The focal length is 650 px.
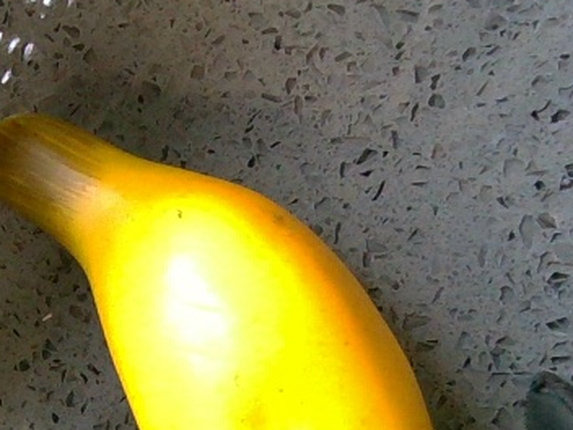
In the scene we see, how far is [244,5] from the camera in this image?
115 mm

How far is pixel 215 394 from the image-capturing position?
77 millimetres

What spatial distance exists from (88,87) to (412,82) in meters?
0.057

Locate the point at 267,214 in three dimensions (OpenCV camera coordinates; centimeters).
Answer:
(-0.3, 0.0, 8.8)

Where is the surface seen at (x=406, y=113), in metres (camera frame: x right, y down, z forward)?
(0.020, -0.017, 0.112)

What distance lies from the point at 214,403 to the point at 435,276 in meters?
0.048

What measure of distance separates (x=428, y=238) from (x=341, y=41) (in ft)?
0.120

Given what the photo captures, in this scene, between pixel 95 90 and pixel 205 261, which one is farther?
pixel 95 90

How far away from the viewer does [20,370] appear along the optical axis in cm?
11.5

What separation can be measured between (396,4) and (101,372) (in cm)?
8.2

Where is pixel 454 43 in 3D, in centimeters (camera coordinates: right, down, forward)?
(2.8, -2.8, 11.3)

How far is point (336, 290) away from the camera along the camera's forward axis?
0.273 ft

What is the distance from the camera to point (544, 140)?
110 mm

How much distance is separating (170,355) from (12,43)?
0.243 feet

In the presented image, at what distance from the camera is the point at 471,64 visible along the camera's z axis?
11.2 centimetres

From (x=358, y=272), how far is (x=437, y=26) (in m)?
0.043

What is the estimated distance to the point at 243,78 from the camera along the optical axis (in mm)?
115

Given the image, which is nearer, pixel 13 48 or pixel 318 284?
pixel 318 284

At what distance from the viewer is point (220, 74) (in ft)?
0.378

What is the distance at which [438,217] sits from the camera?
0.110 meters

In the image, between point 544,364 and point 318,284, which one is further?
point 544,364
